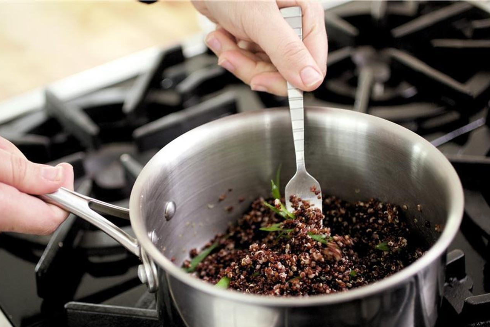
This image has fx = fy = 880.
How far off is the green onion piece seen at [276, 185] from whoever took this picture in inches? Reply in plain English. From the lens, the green onion piece seen at [276, 185] is about 25.8 inches away.
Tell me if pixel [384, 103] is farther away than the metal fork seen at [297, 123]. Yes
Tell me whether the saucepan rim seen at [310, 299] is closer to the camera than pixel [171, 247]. Yes
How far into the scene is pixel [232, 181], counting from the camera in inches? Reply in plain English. Looking through the camera, pixel [232, 181] is about 25.6 inches away.
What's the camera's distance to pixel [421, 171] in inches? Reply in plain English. In camera coordinates, pixel [421, 171] has a depth of 22.2 inches.
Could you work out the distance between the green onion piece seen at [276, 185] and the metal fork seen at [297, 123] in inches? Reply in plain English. Measured point to point, the green onion piece seen at [276, 185] and the metal fork seen at [297, 123] are 2.5 inches apart.
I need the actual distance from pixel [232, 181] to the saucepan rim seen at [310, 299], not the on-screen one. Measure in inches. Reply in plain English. The segment joining pixel [232, 181] and the saucepan rim seen at [310, 299] has a length of 8.0 inches.
